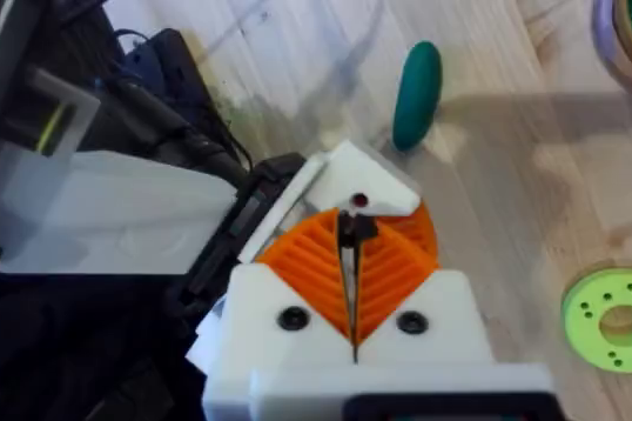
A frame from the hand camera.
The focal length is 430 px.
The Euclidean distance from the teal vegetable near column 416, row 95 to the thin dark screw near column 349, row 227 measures 20 centimeters.
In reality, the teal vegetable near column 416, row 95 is 4 centimeters wide.
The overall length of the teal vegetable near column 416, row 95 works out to 9 centimeters.
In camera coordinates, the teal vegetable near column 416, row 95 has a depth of 35 centimeters.
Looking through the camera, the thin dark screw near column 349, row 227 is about 18 centimeters away.
